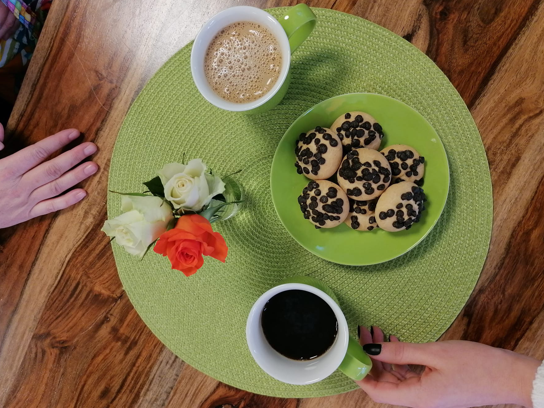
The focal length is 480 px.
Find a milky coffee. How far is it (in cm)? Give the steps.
Position in the image: (243, 62)
Endpoints: (226, 99), (259, 24)
Size in pixels = √((259 - 226)² + (99 - 24)²) = 82 px
Actual size ≈ 7.3 cm
Distance = focal length × actual size / size in pixels = 480 × 7.3 / 82 = 42.7 cm
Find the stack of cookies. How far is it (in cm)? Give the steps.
Position in the image: (359, 177)
Endpoints: (295, 145), (424, 209)
Size in pixels = √((424 - 295)² + (209 - 145)²) = 144 px
Actual size ≈ 13.1 cm
Distance = focal length × actual size / size in pixels = 480 × 13.1 / 144 = 43.7 cm
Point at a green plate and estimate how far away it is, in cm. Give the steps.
Position in the image: (344, 235)
Endpoints: (298, 242), (422, 118)
Size in pixels = √((422 - 298)² + (242 - 118)²) = 175 px
Actual size ≈ 16.5 cm
Distance = focal length × actual size / size in pixels = 480 × 16.5 / 175 = 45.3 cm
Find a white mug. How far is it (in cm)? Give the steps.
Position in the image: (312, 367)
Endpoints: (248, 316), (368, 371)
Size in pixels = √((368 - 248)² + (371 - 316)²) = 132 px
Actual size ≈ 11.5 cm
Distance = focal length × actual size / size in pixels = 480 × 11.5 / 132 = 41.8 cm
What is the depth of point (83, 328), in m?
0.54
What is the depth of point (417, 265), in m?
0.47
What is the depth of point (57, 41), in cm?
51.1
